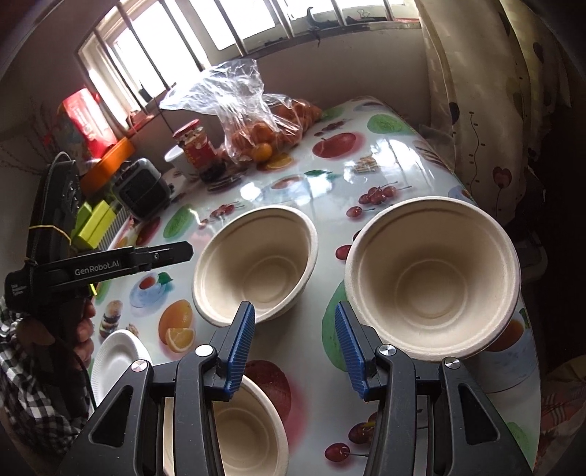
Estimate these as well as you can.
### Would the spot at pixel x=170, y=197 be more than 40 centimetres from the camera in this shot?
yes

